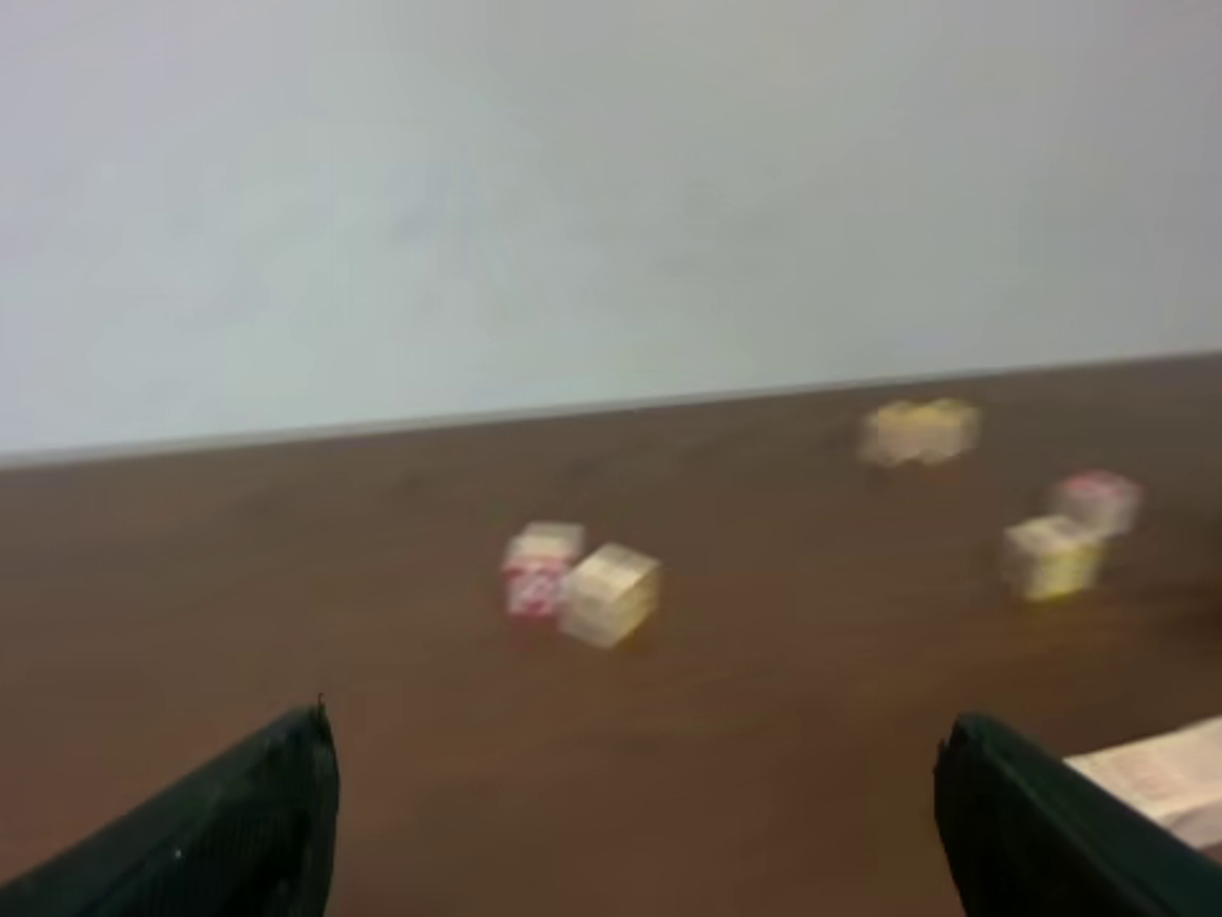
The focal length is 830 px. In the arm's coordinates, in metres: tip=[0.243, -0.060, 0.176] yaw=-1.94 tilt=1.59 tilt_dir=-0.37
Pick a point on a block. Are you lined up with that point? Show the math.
Block: pixel (1220, 778)
Going straight down, the gripper lands: below the image
Error right in the image: about 0.224 m
Error up in the image: about 0.154 m
Image right, in the arm's axes = (cos(yaw), sin(yaw)) = (cos(-1.94), sin(-1.94)) = (-0.361, -0.933)
Image up, in the arm's axes = (-sin(yaw), cos(yaw)) = (0.933, -0.361)
Move = error right * image right + error up * image up = 0.224 * (-0.361, -0.933) + 0.154 * (0.933, -0.361) = (0.063, -0.265) m
Target = tip + move = (0.243, -0.060) + (0.063, -0.265) = (0.306, -0.325) m
Distance to move = sqrt(0.063^2 + (-0.265)^2) = 0.272 m
Lined up (within 0.02 m)? 0.272 >= 0.02, so no
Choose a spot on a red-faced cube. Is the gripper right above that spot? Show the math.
Red-faced cube: pixel (546, 548)
Going straight down, the gripper lands: below the image
Error right in the image: about -0.041 m
Error up in the image: about 0.289 m
Image right, in the arm's axes = (cos(yaw), sin(yaw)) = (cos(-1.94), sin(-1.94)) = (-0.361, -0.933)
Image up, in the arm's axes = (-sin(yaw), cos(yaw)) = (0.933, -0.361)
Move = error right * image right + error up * image up = -0.041 * (-0.361, -0.933) + 0.289 * (0.933, -0.361) = (0.284, -0.066) m
Target = tip + move = (0.243, -0.060) + (0.284, -0.066) = (0.527, -0.126) m
Distance to move = sqrt(0.284^2 + (-0.066)^2) = 0.292 m
Lined up (within 0.02 m)? 0.292 >= 0.02, so no
